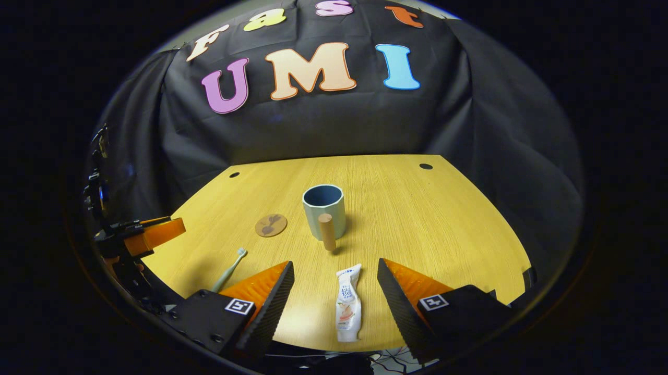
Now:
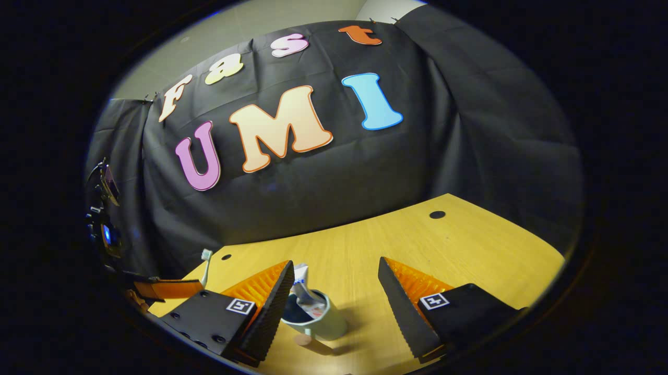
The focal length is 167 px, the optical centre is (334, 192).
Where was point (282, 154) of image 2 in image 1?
[309, 89]
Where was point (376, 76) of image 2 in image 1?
[407, 50]
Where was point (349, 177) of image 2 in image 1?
[362, 119]
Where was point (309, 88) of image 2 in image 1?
[345, 45]
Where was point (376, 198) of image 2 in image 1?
[379, 141]
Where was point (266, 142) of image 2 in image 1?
[297, 78]
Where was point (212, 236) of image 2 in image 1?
[221, 156]
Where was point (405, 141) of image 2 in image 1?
[416, 104]
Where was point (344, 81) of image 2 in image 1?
[378, 47]
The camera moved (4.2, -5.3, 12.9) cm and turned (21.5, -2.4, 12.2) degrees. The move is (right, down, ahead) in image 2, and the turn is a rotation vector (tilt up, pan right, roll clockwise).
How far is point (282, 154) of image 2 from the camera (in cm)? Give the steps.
In image 1: (309, 89)
Lens distortion: too large to triangulate
Depth ~ 61.2 cm
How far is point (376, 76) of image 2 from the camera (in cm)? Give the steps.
In image 1: (407, 50)
Lens distortion: too large to triangulate
Depth ~ 53.5 cm
